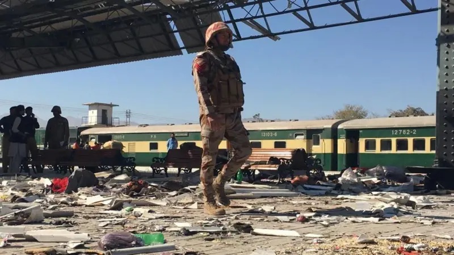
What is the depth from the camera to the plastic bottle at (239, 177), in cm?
1461.7
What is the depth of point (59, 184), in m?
9.594
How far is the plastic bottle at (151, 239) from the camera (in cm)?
434.4
